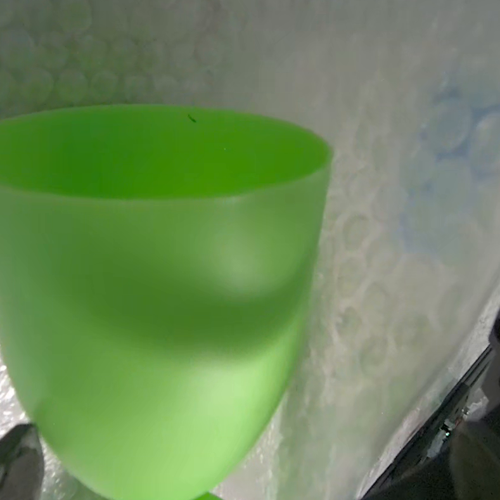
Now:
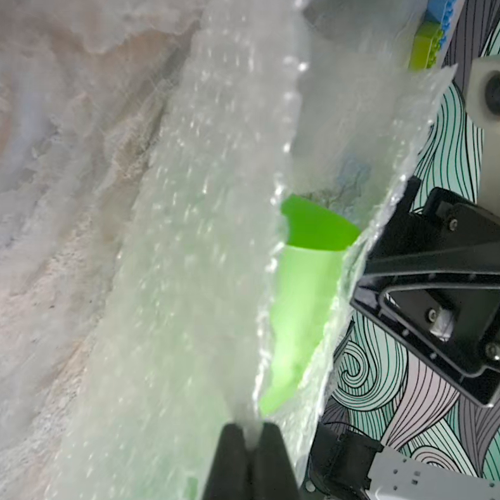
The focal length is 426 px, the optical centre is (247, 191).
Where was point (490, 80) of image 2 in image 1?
moved
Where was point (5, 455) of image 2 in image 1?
out of view
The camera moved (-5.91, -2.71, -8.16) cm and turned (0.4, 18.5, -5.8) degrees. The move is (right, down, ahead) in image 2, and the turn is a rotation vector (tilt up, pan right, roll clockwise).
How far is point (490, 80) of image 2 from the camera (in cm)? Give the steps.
Same point in image 1: it moved, so can't triangulate
Estimated depth ~ 20.2 cm
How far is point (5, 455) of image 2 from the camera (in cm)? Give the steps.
Same point in image 1: out of view, so can't triangulate
Estimated depth ~ 15.9 cm
